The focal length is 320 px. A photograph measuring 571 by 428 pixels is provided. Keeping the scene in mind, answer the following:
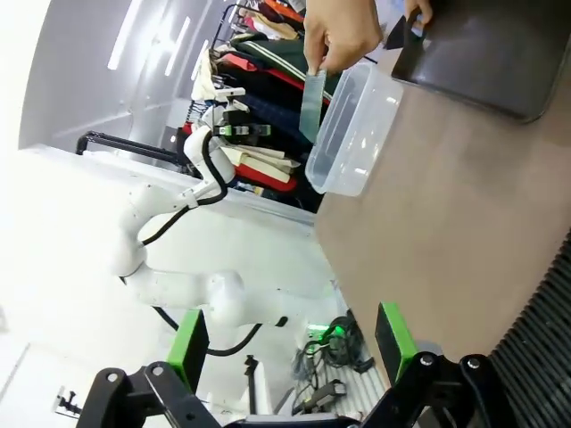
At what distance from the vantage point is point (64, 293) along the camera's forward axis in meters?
2.032

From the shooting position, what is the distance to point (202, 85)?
1.786 meters

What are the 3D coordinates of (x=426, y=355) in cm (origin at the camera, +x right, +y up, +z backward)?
(5.4, -5.2, -10.8)

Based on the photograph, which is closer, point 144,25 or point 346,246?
point 346,246

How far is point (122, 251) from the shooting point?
794 millimetres

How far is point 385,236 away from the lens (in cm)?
60.8

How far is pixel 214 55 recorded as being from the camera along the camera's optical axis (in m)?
1.768

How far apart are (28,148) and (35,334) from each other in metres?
1.725

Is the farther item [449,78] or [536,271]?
[449,78]

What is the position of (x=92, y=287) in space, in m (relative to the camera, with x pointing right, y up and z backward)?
(-1.420, -0.488, -2.029)

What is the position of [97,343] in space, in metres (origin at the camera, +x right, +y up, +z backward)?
(-1.595, -1.039, -2.260)

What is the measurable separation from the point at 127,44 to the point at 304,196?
250.8cm

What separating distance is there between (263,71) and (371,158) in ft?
4.063

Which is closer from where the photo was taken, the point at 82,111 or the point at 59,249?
the point at 59,249

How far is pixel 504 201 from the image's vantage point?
1.143 feet

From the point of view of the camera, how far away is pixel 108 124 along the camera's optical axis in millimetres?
3140

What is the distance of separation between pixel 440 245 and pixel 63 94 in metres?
2.683

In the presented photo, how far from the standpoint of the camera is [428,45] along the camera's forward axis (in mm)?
547

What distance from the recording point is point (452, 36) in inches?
18.74

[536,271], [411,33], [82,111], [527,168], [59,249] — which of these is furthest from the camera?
[82,111]

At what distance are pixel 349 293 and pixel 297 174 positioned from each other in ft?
5.012

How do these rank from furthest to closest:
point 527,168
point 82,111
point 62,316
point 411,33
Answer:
point 82,111, point 62,316, point 411,33, point 527,168

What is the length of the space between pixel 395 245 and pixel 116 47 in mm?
3232
